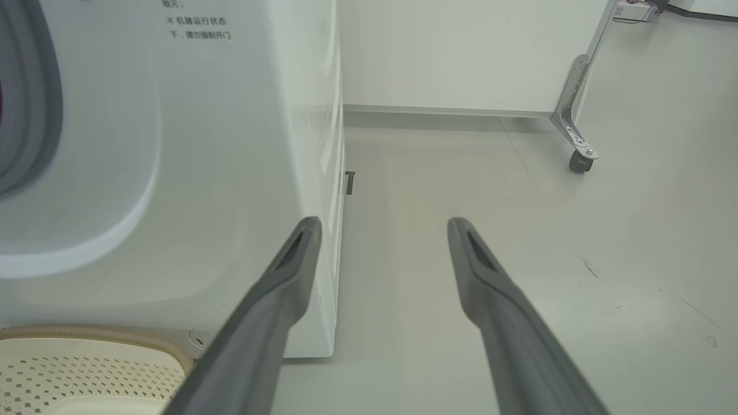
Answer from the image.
what depth is the spot at (206,217) at
A) 124 millimetres
B) 230 millimetres
Answer: B
The spot at (667,28) and the spot at (716,203): which of them is farther from the lens?
A) the spot at (716,203)
B) the spot at (667,28)
Answer: B
Depth check: which is nearer the camera, the spot at (192,7) or the spot at (133,186)?
A) the spot at (192,7)
B) the spot at (133,186)
Answer: A
Does the spot at (474,55) appear deeper in the image than the spot at (681,336)?
A) Yes
B) No
Answer: A
If you measured straight from the spot at (474,55) to the spot at (716,203) with a ruler, what would you get?
A) 97 millimetres
B) 649 millimetres
C) 183 millimetres
D) 344 millimetres
Answer: B
